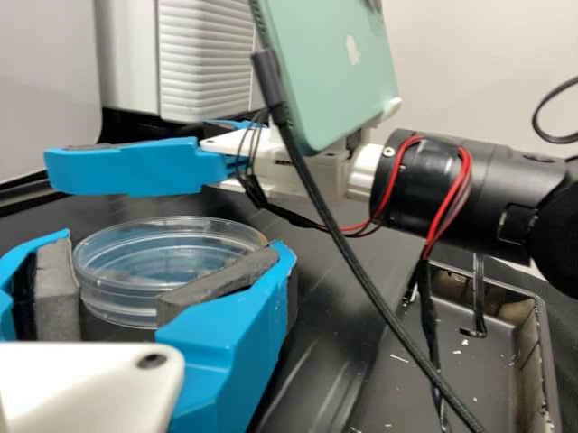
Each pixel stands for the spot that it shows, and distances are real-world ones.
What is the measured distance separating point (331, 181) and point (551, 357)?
0.950 ft

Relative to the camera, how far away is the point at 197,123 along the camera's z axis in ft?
1.30

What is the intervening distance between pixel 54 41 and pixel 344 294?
282 mm

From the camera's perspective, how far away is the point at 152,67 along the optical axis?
1.210ft

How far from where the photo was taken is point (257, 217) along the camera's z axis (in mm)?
306

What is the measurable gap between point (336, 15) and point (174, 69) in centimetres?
23.8

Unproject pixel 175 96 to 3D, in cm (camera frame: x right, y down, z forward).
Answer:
(-10.1, -10.8, 37.5)

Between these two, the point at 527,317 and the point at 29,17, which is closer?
the point at 29,17

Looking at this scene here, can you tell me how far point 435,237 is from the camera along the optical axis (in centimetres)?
18.5

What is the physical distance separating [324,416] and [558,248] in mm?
114

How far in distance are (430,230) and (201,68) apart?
0.894 feet

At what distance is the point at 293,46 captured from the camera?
0.13 meters

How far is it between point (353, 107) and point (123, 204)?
0.656 feet

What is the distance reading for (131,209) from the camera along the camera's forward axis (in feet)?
0.97

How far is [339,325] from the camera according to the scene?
0.20m

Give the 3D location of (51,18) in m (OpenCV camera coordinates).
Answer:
(-0.172, -0.143, 0.299)

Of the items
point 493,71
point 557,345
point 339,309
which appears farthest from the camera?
point 493,71

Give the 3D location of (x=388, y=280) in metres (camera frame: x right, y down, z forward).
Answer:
(0.060, 0.039, 0.237)

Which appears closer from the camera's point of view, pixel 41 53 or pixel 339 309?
pixel 339 309

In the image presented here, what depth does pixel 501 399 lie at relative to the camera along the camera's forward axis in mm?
359

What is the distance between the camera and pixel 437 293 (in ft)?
1.59

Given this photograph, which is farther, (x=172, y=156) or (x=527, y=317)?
(x=527, y=317)

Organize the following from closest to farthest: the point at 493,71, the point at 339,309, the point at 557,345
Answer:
the point at 339,309 < the point at 557,345 < the point at 493,71
